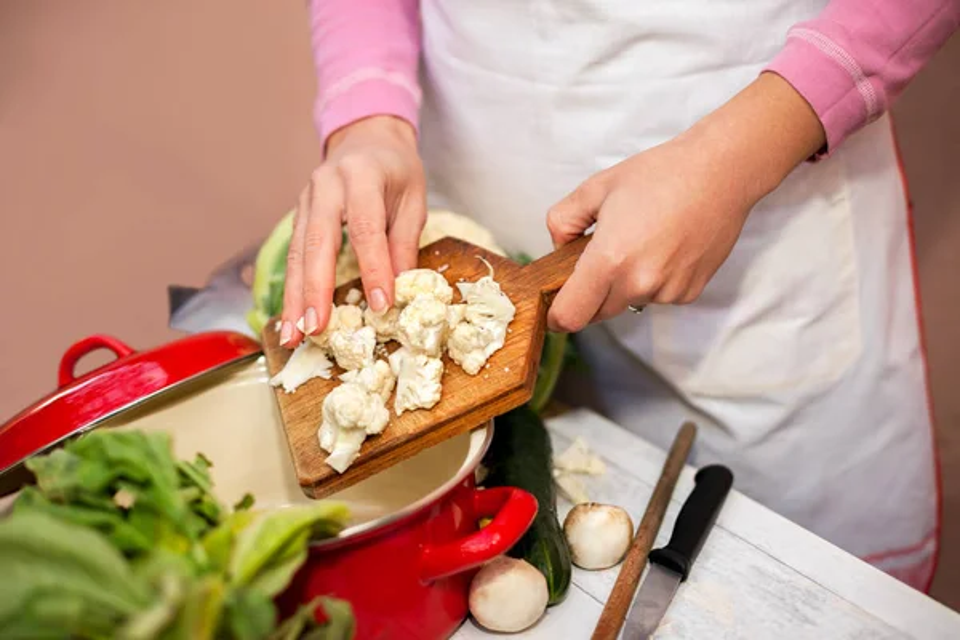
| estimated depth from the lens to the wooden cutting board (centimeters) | 77.9 |
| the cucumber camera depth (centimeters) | 84.3 |
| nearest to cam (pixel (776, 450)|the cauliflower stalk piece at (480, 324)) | cauliflower stalk piece at (480, 324) |
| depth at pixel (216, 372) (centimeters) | 83.3 |
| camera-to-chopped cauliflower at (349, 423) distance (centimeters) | 74.2 |
